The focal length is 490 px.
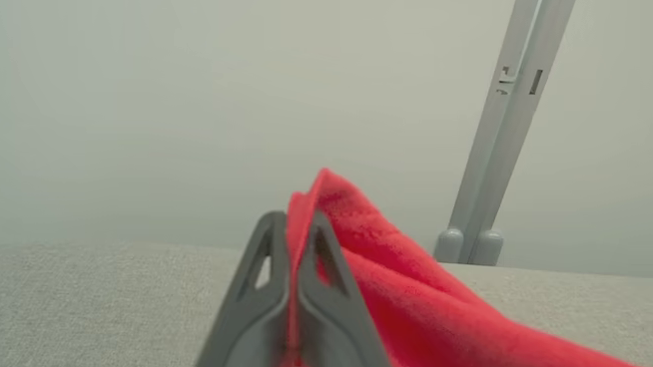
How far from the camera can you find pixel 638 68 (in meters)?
0.700

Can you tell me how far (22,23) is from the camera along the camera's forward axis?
0.585 metres

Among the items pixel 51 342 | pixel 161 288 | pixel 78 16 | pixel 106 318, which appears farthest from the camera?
pixel 78 16

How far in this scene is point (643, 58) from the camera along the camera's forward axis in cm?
69.4

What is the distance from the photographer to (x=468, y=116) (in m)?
0.711

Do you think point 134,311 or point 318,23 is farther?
point 318,23

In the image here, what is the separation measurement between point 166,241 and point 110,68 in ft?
0.920

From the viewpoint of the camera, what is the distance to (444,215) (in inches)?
30.96

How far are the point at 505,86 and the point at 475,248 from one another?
10.72 inches

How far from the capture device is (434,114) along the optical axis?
27.72 inches

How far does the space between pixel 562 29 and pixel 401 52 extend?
209 millimetres

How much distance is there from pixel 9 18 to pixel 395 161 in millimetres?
552

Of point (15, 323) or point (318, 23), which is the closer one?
point (15, 323)

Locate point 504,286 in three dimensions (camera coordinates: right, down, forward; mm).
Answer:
(167, 97, 474)

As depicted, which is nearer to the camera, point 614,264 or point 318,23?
point 318,23

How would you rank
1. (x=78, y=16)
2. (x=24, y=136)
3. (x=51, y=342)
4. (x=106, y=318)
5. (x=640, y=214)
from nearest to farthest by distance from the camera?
(x=51, y=342) → (x=106, y=318) → (x=78, y=16) → (x=24, y=136) → (x=640, y=214)

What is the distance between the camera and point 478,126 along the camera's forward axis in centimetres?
71.9

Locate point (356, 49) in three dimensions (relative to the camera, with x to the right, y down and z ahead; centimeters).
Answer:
(3.9, -17.5, 64.9)

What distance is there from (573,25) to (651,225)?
0.377 metres

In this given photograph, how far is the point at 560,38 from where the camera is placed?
2.207 feet

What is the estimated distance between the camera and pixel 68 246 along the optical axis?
43.4 cm

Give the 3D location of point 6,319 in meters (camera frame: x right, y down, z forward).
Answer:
(-0.239, 0.102, 0.337)

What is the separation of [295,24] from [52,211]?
18.24 inches
